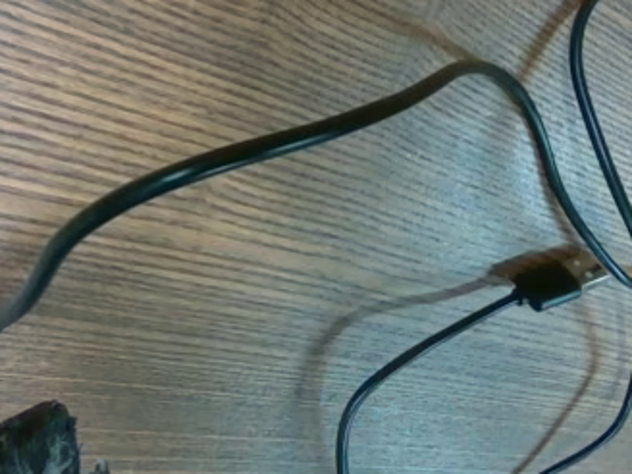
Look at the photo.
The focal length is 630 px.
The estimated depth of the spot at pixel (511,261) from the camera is 19.6 cm.
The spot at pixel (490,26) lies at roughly 15.8 cm from the camera.
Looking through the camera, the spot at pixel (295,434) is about 19.6 cm away.
